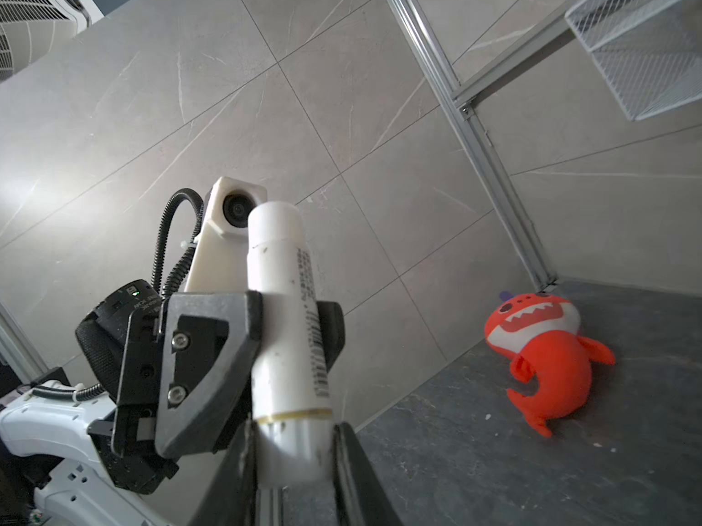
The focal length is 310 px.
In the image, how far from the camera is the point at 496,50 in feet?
1.95

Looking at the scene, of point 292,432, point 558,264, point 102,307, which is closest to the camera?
point 292,432

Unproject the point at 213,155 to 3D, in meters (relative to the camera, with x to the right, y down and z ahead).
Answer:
(-0.295, -0.215, 0.607)

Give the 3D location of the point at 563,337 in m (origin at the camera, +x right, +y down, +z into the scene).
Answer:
(0.290, 0.098, 0.492)

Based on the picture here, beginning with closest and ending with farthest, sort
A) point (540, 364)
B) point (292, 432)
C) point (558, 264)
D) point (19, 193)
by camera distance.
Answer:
point (292, 432), point (540, 364), point (19, 193), point (558, 264)

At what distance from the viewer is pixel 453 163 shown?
74.2cm

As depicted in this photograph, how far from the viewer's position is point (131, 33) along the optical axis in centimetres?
55.6

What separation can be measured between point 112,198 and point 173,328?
617mm

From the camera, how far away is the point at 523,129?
2.108 feet

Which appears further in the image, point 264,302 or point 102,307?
point 102,307

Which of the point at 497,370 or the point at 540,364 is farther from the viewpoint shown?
the point at 497,370

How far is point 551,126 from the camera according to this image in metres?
0.60

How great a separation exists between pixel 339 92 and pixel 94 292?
65.7 centimetres

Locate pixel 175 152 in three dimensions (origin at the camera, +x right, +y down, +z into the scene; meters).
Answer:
(-0.369, -0.218, 0.588)

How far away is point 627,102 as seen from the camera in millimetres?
380

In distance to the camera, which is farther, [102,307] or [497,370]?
[497,370]

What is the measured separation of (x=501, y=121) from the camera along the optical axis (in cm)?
67.4

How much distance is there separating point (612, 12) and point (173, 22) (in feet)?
2.30

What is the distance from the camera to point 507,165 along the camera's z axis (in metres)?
0.73

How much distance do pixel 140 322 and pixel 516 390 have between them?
55.2cm

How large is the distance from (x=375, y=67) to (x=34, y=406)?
78.5 centimetres

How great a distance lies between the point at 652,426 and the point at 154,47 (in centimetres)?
95.4

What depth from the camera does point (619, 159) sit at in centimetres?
54.1
